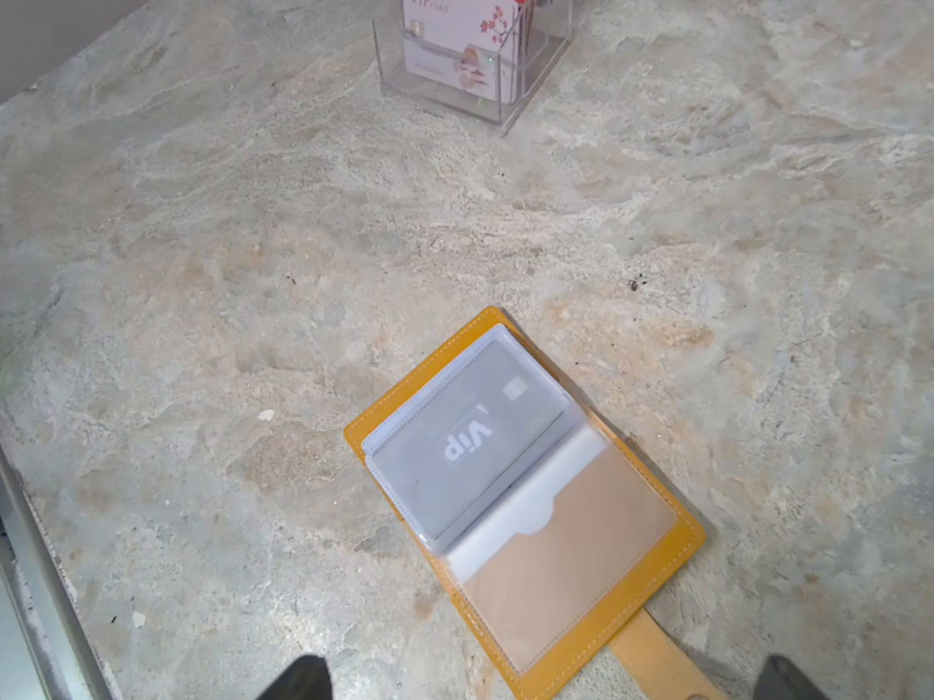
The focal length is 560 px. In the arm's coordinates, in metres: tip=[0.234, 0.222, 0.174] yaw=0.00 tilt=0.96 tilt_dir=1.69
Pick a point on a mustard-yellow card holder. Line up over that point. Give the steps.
Mustard-yellow card holder: at (582, 566)
Where the gripper would land: (587, 685)
Offset right in the image: about 0.001 m
Offset up in the image: about 0.043 m
Image right, in the arm's axes = (cos(yaw), sin(yaw)) = (cos(0.00), sin(0.00)) = (1.000, 0.000)
Image up, in the arm's axes = (-sin(yaw), cos(yaw)) = (0.000, 1.000)
Move = offset right * image right + offset up * image up = 0.001 * (1.000, 0.000) + 0.043 * (0.000, 1.000) = (0.001, 0.043) m
Goal = tip + move = (0.234, 0.222) + (0.001, 0.043) = (0.235, 0.265) m
Length of the move = sqrt(0.001^2 + 0.043^2) = 0.043 m
Already lined up (within 0.02 m)? 0.043 >= 0.02, so no
